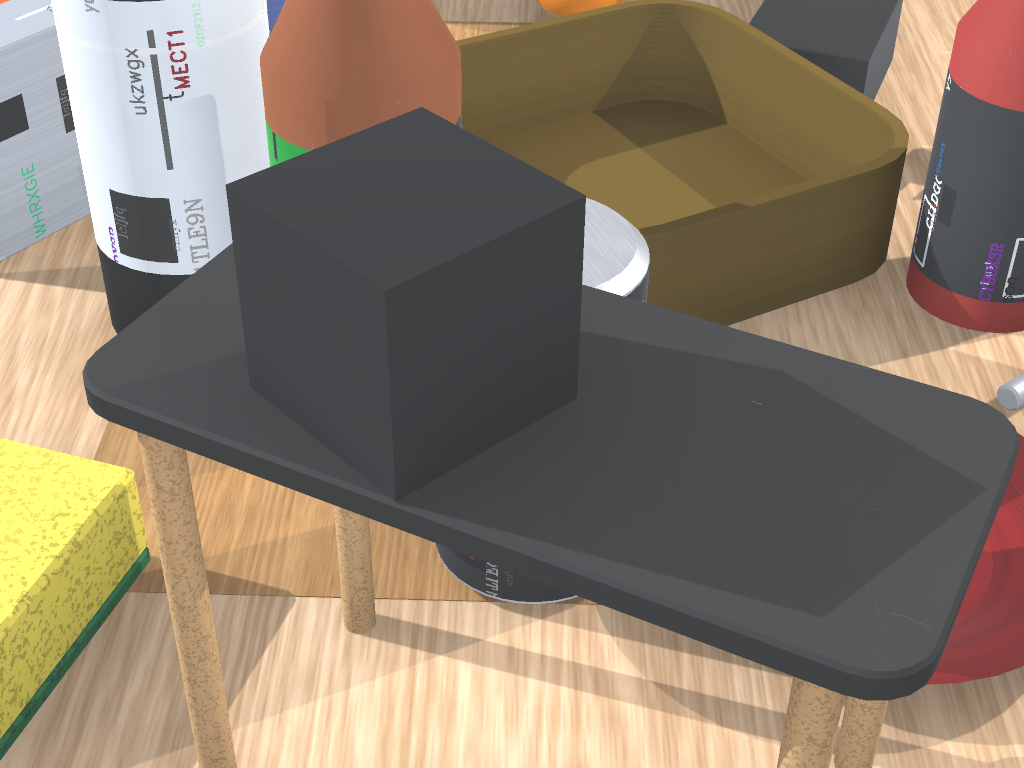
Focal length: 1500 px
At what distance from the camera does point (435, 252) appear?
29.1 cm

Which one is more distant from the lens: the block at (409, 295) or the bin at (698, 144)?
the bin

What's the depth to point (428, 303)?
29.0 cm

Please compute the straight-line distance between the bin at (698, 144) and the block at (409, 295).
47.6 cm

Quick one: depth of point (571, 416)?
33.5 cm

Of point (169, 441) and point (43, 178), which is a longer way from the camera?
point (43, 178)

